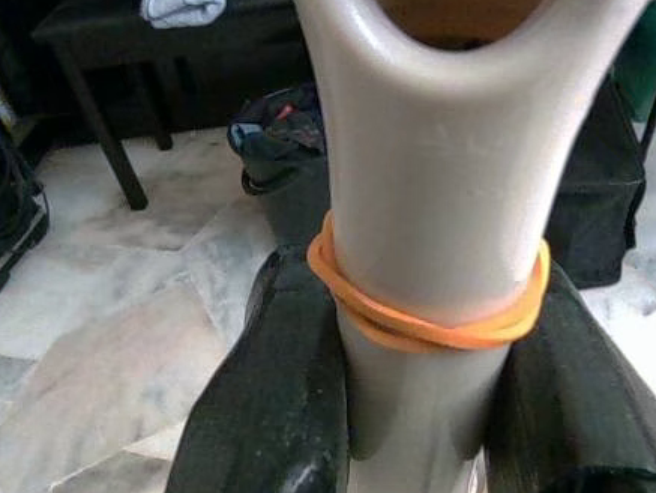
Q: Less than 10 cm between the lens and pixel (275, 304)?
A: Yes
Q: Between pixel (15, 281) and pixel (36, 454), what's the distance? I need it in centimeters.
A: Best guess: 45.0 cm.
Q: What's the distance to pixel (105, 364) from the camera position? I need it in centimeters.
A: Its depth is about 108.4 cm.
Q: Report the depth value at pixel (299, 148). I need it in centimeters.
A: 101.9 cm, roughly.
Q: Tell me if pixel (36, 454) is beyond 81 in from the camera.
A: No
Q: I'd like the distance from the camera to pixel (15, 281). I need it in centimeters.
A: That's 129.8 cm.
